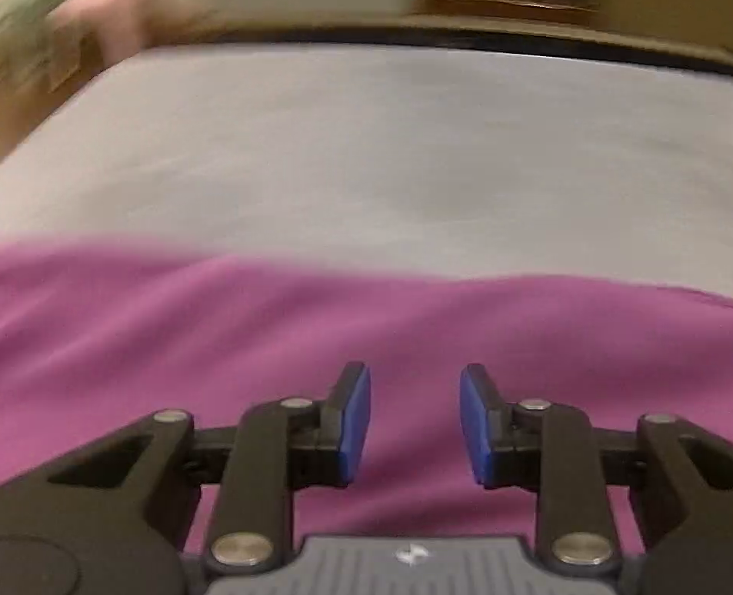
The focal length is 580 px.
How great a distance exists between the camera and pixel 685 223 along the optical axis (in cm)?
30.6

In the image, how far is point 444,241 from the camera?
0.309m

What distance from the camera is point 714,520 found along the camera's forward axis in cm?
6.1

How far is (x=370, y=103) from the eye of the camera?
43.3 centimetres

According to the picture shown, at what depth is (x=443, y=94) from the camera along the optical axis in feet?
1.428

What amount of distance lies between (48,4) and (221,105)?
2.079 metres

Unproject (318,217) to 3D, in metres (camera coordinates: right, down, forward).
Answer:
(-0.028, -0.046, 0.331)

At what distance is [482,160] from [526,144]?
38 mm

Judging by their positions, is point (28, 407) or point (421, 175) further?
point (421, 175)

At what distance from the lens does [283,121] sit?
0.421 m

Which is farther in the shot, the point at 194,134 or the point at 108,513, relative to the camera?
the point at 194,134

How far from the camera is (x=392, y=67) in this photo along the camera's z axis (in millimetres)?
484

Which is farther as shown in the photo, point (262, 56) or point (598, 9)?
point (598, 9)

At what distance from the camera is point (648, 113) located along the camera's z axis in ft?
1.330

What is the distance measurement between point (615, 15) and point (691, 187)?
1207 millimetres

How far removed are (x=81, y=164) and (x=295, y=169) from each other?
183mm

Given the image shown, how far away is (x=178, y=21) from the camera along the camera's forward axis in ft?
6.479

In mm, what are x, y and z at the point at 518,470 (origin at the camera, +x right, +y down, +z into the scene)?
(26, 31, 95)

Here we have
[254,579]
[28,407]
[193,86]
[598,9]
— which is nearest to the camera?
[254,579]

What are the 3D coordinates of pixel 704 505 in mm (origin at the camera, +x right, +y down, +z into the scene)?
(45, 29, 64)

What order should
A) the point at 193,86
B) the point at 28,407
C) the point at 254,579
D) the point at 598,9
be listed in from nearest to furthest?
the point at 254,579 < the point at 28,407 < the point at 193,86 < the point at 598,9

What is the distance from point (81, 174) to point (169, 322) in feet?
0.784

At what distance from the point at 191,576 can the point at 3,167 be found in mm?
483
